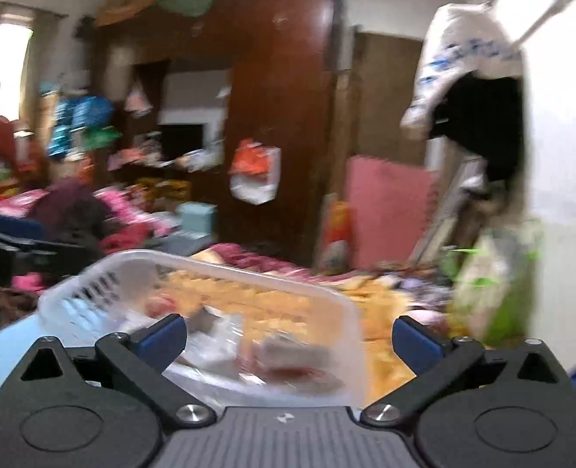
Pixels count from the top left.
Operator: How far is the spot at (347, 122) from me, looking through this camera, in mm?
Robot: Roughly 2597mm.
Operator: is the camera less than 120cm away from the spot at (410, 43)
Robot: no
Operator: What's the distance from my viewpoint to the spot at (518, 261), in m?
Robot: 0.76m or so.
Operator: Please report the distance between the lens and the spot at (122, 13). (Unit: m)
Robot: The camera is 2.55m from the spot at (122, 13).
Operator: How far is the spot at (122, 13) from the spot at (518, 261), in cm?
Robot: About 390cm apart.
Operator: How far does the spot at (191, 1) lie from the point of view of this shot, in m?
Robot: It's 2.33m away.
